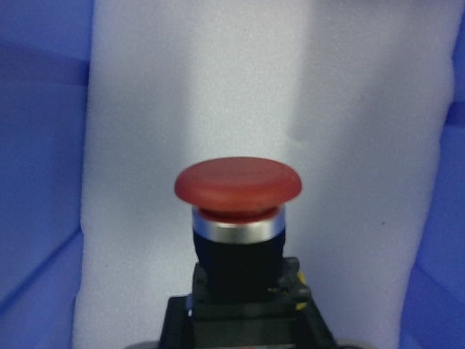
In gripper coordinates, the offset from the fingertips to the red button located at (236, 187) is 0 cm to the left, 6 cm up and 2 cm back.
